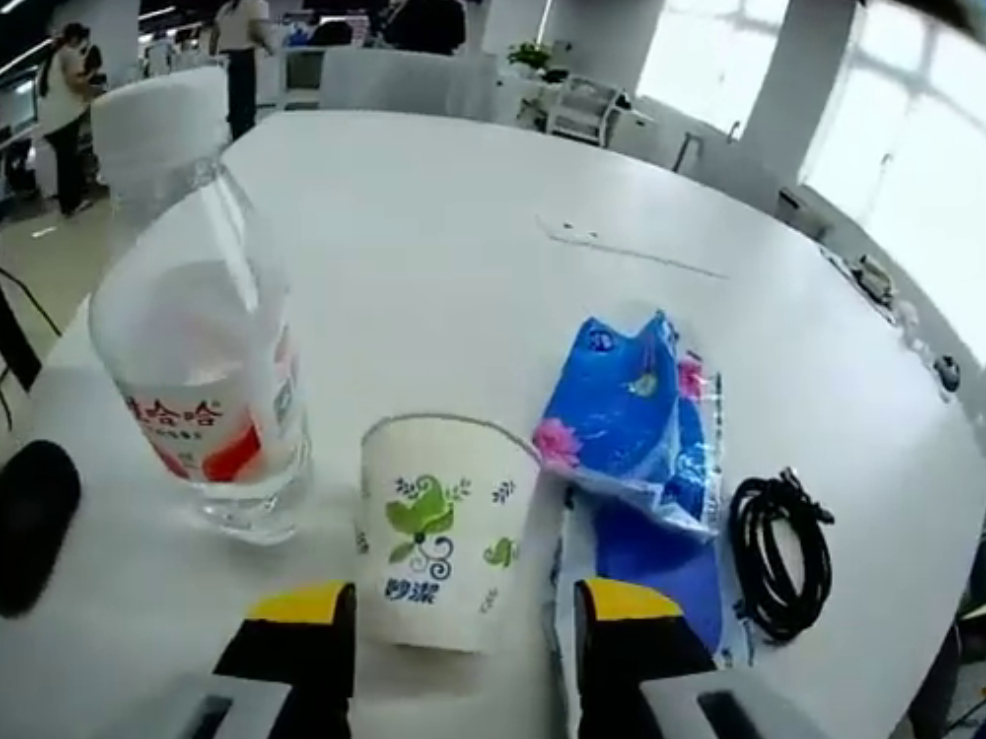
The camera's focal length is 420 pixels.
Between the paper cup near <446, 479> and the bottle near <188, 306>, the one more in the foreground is the bottle.
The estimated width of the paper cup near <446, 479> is 2.2 inches.
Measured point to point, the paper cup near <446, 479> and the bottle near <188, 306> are 3.7 inches apart.
